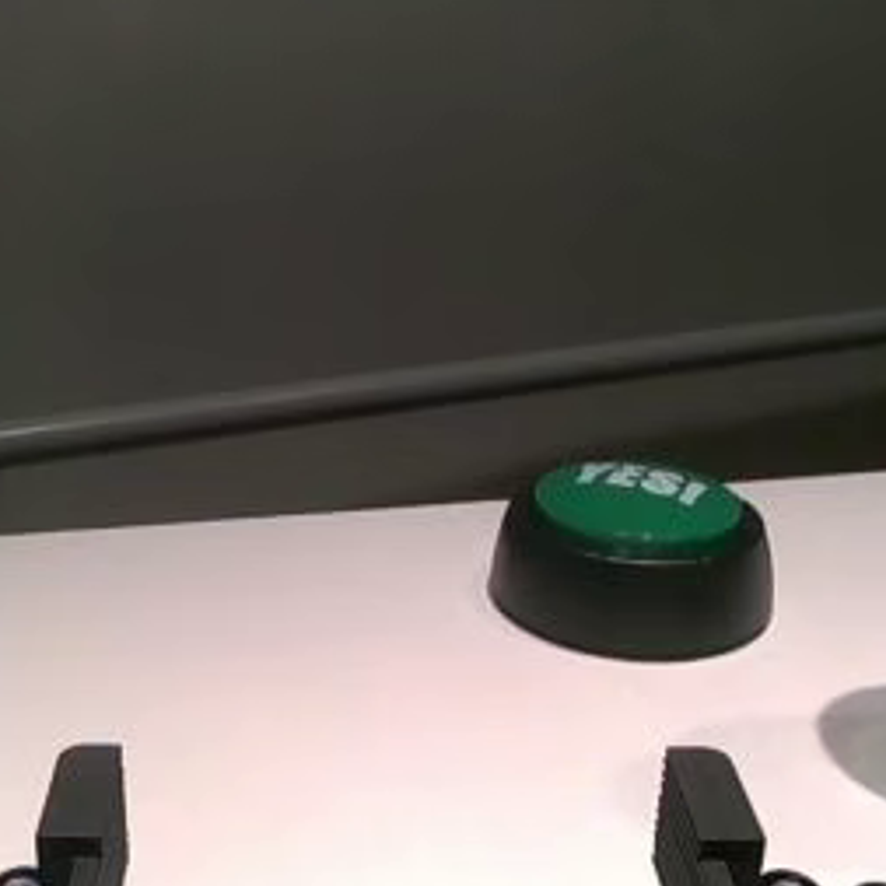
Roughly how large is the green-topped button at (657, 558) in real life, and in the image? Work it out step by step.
Real span ≈ 8.1 cm
Endpoints: (495, 558), (768, 558)
Span in the image = 768 - 495 = 273 px
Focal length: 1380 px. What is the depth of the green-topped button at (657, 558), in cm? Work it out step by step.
Distance = focal length · real span / span in the image = 1380 · 8.1 / 273 = 40.9 cm
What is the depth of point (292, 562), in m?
0.453
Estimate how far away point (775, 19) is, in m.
0.970
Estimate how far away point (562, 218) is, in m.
0.967
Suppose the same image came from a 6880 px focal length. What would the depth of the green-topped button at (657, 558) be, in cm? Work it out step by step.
Distance = focal length · real span / span in the image = 6880 · 8.1 / 273 = 204.1 cm
